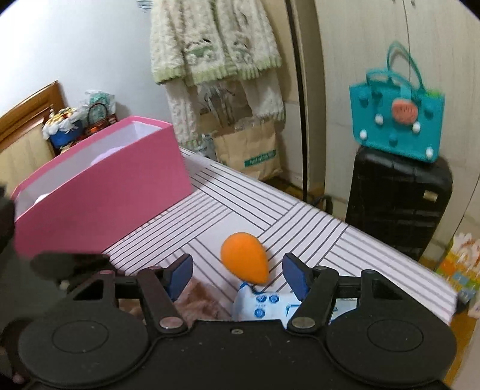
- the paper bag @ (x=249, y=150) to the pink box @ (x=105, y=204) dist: 34.6in.
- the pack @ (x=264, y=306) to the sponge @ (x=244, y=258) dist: 1.8in.
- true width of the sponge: 1.6in.
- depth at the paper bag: 41.0in.
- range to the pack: 6.0in.
